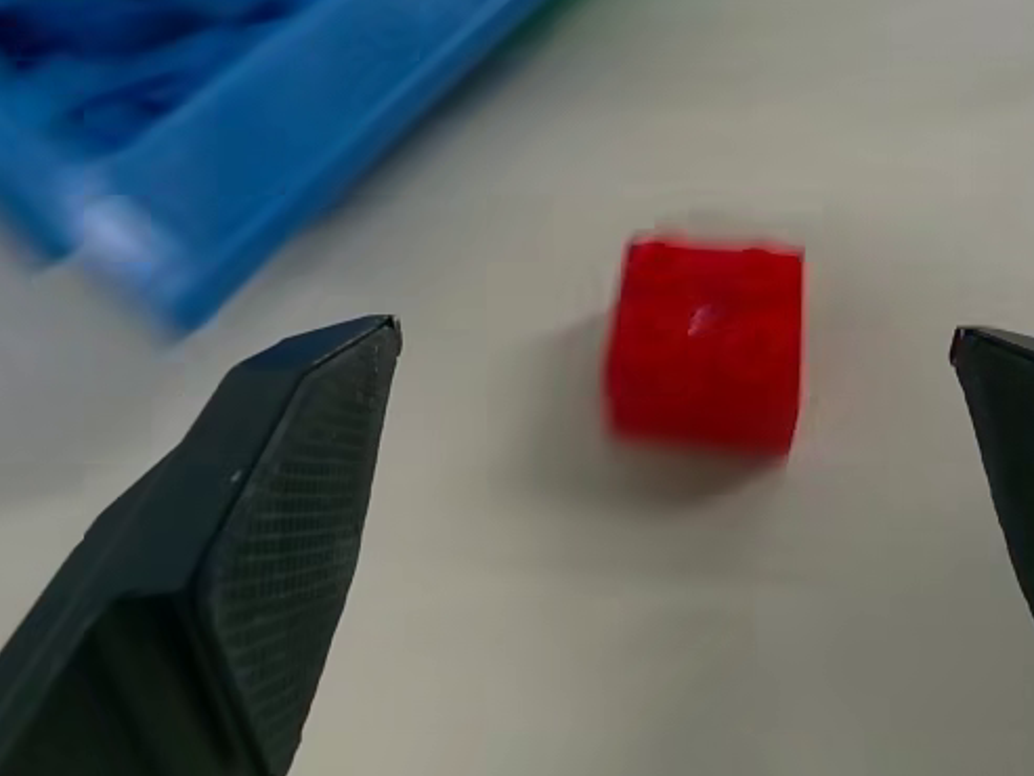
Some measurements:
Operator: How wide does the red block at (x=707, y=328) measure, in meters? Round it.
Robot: 0.03
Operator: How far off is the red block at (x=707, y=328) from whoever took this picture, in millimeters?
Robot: 138
